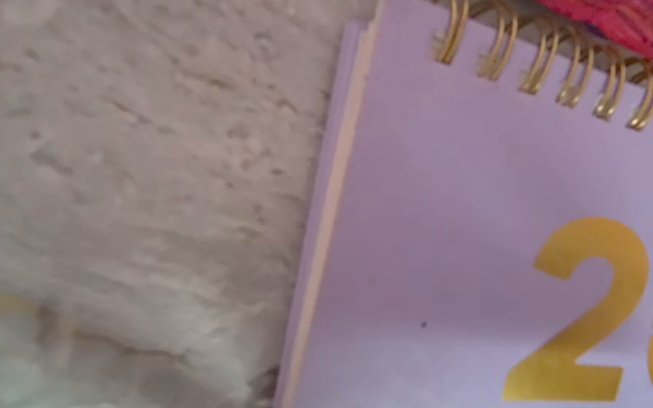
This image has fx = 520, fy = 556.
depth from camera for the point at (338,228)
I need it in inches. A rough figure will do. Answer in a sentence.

The z-distance from the camera to the point at (338,228) is 4 inches.

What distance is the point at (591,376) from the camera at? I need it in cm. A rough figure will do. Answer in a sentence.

The point at (591,376) lies at roughly 11 centimetres from the camera.

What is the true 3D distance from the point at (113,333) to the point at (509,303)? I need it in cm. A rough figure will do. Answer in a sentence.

The point at (509,303) lies at a distance from the point at (113,333) of about 7 centimetres.

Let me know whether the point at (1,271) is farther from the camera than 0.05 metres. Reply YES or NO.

YES

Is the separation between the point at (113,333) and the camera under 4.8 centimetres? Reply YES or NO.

NO

